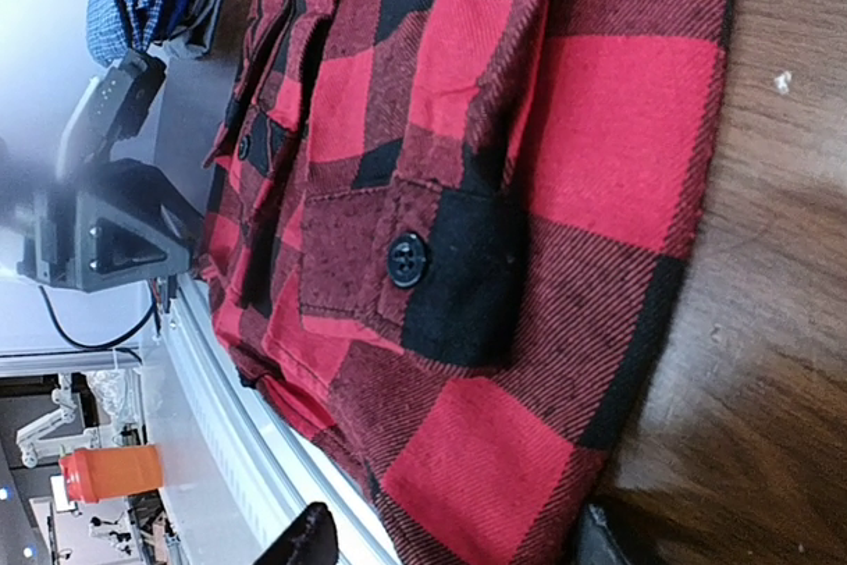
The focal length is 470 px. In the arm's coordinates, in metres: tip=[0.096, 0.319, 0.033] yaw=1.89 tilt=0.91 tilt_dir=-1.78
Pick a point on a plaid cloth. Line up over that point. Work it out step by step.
Plaid cloth: pixel (484, 462)
Spot straight below the gripper: (468, 525)
Offset right in the image ~ -0.001 m
Offset up in the image ~ 0.014 m
Image right, in the arm's axes = (cos(yaw), sin(yaw)) = (cos(1.89), sin(1.89)) = (-0.314, 0.949)
Image up, in the arm's axes = (-sin(yaw), cos(yaw)) = (-0.949, -0.314)
Move = offset right * image right + offset up * image up = -0.001 * (-0.314, 0.949) + 0.014 * (-0.949, -0.314) = (-0.013, -0.005) m
Goal = tip + move = (0.096, 0.319) + (-0.013, -0.005) = (0.083, 0.314) m
Distance to move = sqrt((-0.013)**2 + (-0.005)**2) = 0.014 m
Lined up already (within 0.02 m)? 0.014 < 0.02, so yes
